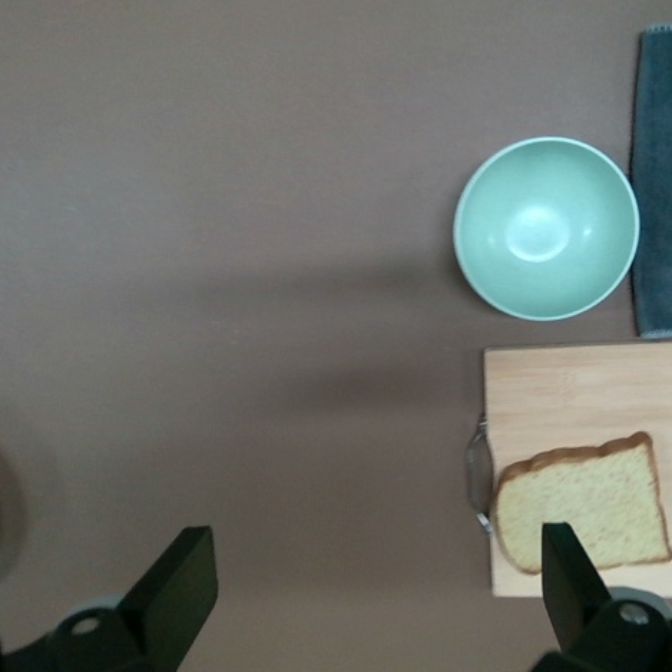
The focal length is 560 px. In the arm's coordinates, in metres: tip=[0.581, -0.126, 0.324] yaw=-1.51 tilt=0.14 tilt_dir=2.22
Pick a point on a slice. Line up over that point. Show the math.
Slice: at (602, 489)
Spot straight below the gripper: (442, 327)
Gap right in the image ≈ 0.137 m
Gap up in the image ≈ -0.134 m
Image right, in the arm's axes = (cos(yaw), sin(yaw)) = (cos(-1.51), sin(-1.51)) = (0.061, -0.998)
Image up, in the arm's axes = (-sin(yaw), cos(yaw)) = (0.998, 0.061)
Move = gap right * image right + gap up * image up = 0.137 * (0.061, -0.998) + (-0.134) * (0.998, 0.061) = (-0.125, -0.145) m
Target = tip + move = (0.581, -0.126) + (-0.125, -0.145) = (0.456, -0.271) m
Distance to move = sqrt((-0.125)^2 + (-0.145)^2) = 0.191 m
Lined up already (within 0.02 m)? 0.191 >= 0.02, so no
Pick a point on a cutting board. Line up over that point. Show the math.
Cutting board: at (586, 393)
Spot straight below the gripper: (442, 327)
Gap right in the image ≈ 0.123 m
Gap up in the image ≈ -0.054 m
Image right, in the arm's axes = (cos(yaw), sin(yaw)) = (cos(-1.51), sin(-1.51)) = (0.061, -0.998)
Image up, in the arm's axes = (-sin(yaw), cos(yaw)) = (0.998, 0.061)
Move = gap right * image right + gap up * image up = 0.123 * (0.061, -0.998) + (-0.054) * (0.998, 0.061) = (-0.046, -0.126) m
Target = tip + move = (0.581, -0.126) + (-0.046, -0.126) = (0.535, -0.252) m
Distance to move = sqrt((-0.046)^2 + (-0.126)^2) = 0.134 m
Lined up already (within 0.02 m)? 0.134 >= 0.02, so no
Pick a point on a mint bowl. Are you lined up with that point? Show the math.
Mint bowl: at (548, 212)
Spot straight below the gripper: (442, 327)
Gap right in the image ≈ 0.084 m
Gap up in the image ≈ 0.096 m
Image right, in the arm's axes = (cos(yaw), sin(yaw)) = (cos(-1.51), sin(-1.51)) = (0.061, -0.998)
Image up, in the arm's axes = (-sin(yaw), cos(yaw)) = (0.998, 0.061)
Move = gap right * image right + gap up * image up = 0.084 * (0.061, -0.998) + 0.096 * (0.998, 0.061) = (0.101, -0.078) m
Target = tip + move = (0.581, -0.126) + (0.101, -0.078) = (0.682, -0.204) m
Distance to move = sqrt(0.101^2 + (-0.078)^2) = 0.128 m
Lined up (within 0.02 m)? 0.128 >= 0.02, so no
